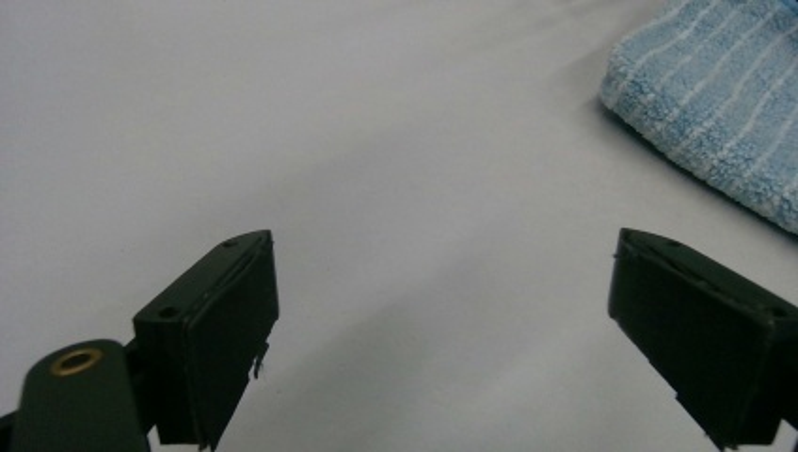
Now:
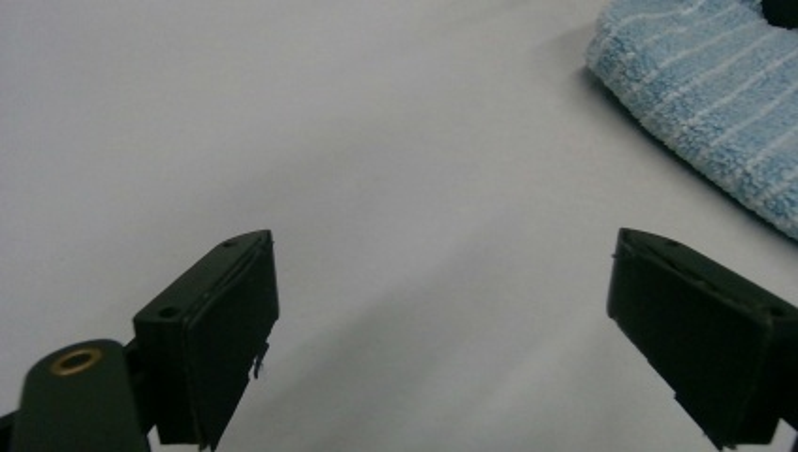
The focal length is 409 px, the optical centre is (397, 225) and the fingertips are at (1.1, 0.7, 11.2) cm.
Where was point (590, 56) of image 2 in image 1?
[606, 96]
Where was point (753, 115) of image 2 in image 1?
[775, 139]
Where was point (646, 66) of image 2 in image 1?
[667, 106]
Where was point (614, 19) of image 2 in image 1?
[628, 62]
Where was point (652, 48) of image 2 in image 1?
[669, 85]
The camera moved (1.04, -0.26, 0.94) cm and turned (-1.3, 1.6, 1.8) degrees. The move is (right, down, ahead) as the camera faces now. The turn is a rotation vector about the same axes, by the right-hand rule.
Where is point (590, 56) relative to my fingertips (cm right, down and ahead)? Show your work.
Match in image 1: (606, 96)
Lens distortion: too large to triangulate
Depth ≈ 19.7 cm
Right of the camera = (x - centre x) × depth / focal length = (590 - 397) × 19.7 / 409 = 9.3 cm
Down from the camera = (y - centre y) × depth / focal length = (56 - 225) × 19.7 / 409 = -8.1 cm
Offset = (right, down, depth) - fingertips = (9.3, -8.1, 19.7) - (1.1, 0.7, 11.2) = (8.2, -8.8, 8.5) cm
If I closed now, would that point be between the fingertips? no
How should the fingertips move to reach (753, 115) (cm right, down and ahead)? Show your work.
Match in image 1: (775, 139)
Lens distortion: small
With the camera's turn undone = (775, 139) rotated by (1.3, -1.6, -1.8) degrees = (753, 120)
Disparity in y = 120 - 115 = 5 px, too small to triangulate
Depth ≈ 17.9 cm
Right of the camera ≈ 15.8 cm
Down from the camera ≈ -4.8 cm
Offset = (right, down, depth) - fingertips = (15.8, -4.8, 17.9) - (1.1, 0.7, 11.2) = (14.7, -5.5, 6.7) cm
If I closed now, would that point be between the fingertips? no
